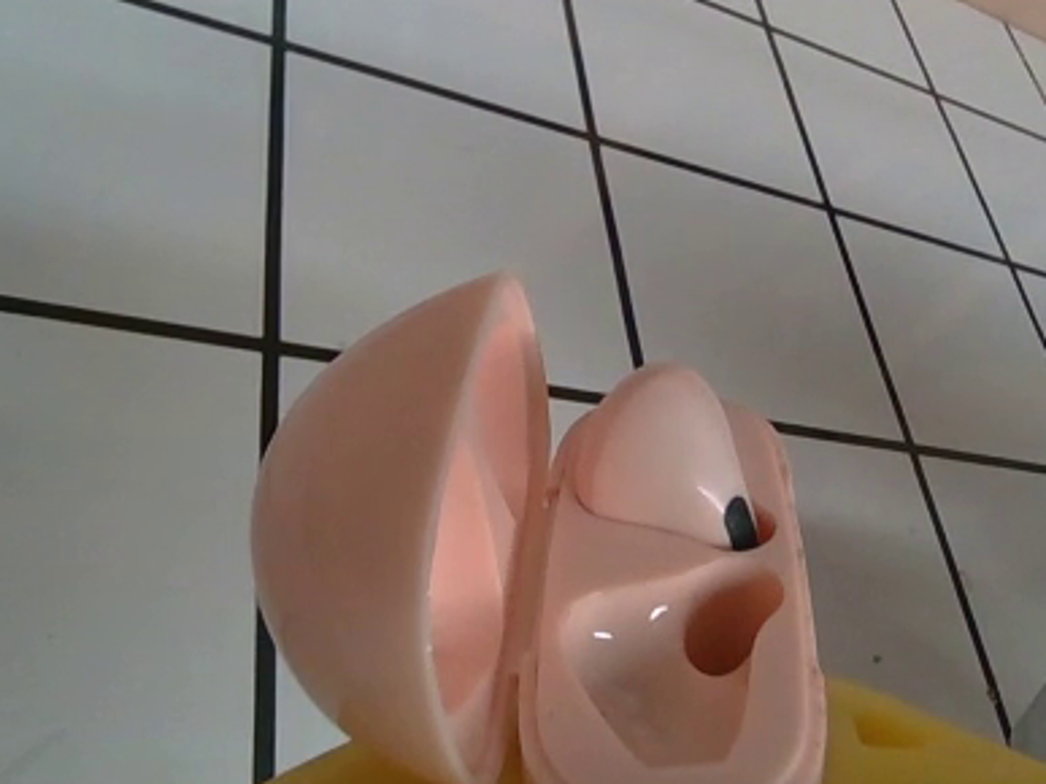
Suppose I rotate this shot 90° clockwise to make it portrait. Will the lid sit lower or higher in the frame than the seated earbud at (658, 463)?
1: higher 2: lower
1
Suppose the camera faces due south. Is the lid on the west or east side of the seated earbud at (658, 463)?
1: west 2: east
2
